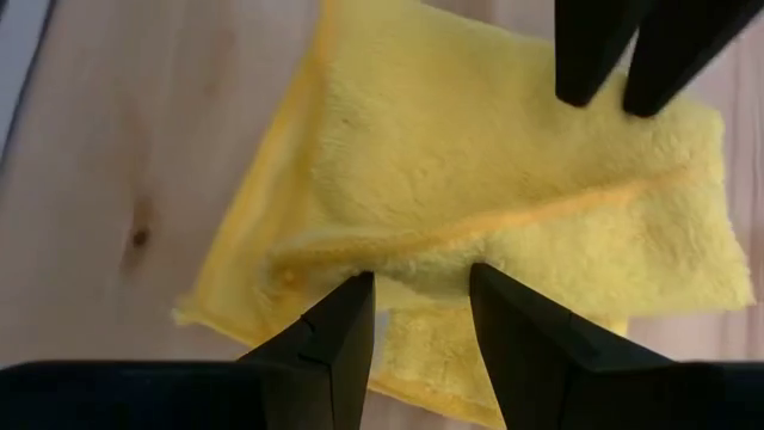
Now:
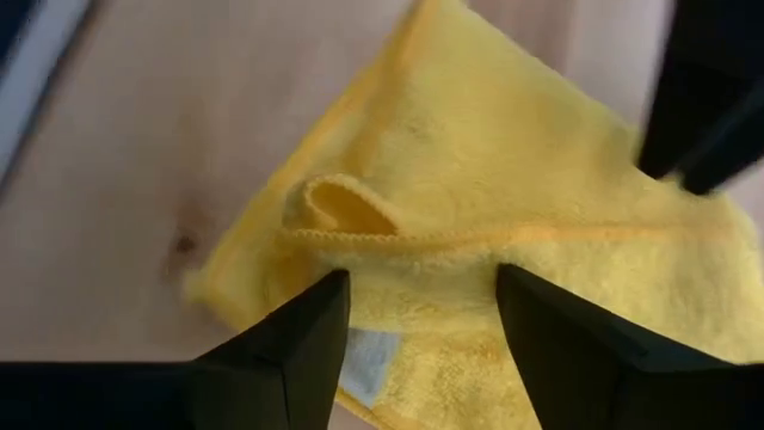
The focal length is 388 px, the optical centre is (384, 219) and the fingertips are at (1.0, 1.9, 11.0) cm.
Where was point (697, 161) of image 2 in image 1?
[626, 80]
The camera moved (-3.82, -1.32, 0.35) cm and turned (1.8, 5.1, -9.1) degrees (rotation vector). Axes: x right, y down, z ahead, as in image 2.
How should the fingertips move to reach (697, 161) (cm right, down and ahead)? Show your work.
In image 1: (626, 80)
Lens distortion: small
Corrected for the turn = (626, 80) rotated by (-1.8, -5.1, 9.1) degrees = (595, 135)
Shift in x = 595 - 697 = -102 px
Pixels from centre = 595 - 384 = 211 px
Depth = (focal length · move right - pixels from centre · move ahead) / shift = (388 · (-3.82) - 211 · 0.35) / (-102) = (-1482.16 - 73.85) / (-102) = -1556.01 / (-102) = 15.3 cm
Right of the camera = (x - centre x) · depth / focal length = (697 - 384) · 15.3 / 388 = 12.3 cm
Down from the camera = (y - centre y) · depth / focal length = (161 - 219) · 15.3 / 388 = -2.3 cm
From the fingertips = (right, down, depth) - fingertips = (12.3, -2.3, 15.3) - (1.0, 1.9, 11.0) = (11.3, -4.2, 4.3) cm
Between the fingers? no
